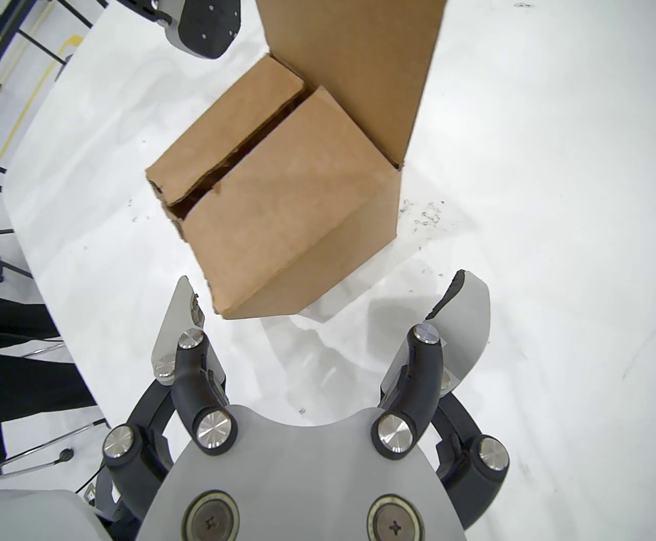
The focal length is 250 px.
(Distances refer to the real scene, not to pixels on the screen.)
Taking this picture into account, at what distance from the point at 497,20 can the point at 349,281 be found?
20.9 cm

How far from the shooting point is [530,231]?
125 mm

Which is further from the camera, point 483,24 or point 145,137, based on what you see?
point 145,137

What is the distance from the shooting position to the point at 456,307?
78 mm

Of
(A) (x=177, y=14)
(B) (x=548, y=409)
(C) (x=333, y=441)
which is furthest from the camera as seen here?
(A) (x=177, y=14)

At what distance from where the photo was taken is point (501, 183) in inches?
5.25

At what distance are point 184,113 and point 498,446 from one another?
31.0 centimetres

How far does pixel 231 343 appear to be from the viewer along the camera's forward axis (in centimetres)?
17.5

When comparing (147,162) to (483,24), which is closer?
(483,24)

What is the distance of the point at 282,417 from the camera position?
6.07 inches

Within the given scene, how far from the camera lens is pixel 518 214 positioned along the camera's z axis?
12.8cm

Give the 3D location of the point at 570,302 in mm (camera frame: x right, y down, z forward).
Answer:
(132, 17, 114)

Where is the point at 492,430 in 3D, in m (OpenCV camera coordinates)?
(0.092, 0.082, 0.117)

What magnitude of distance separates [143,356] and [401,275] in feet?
0.673

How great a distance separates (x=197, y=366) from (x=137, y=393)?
0.560 ft

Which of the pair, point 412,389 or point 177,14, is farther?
point 177,14

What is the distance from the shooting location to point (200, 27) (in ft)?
0.495

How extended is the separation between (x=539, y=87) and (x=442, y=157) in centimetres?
7.4

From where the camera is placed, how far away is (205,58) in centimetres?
16.5

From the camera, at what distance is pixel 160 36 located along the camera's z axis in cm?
27.0

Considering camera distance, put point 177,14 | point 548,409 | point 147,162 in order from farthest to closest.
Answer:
1. point 147,162
2. point 177,14
3. point 548,409

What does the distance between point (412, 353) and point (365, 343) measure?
75 mm

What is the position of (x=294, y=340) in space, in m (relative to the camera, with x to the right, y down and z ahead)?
(-0.011, 0.048, 0.160)
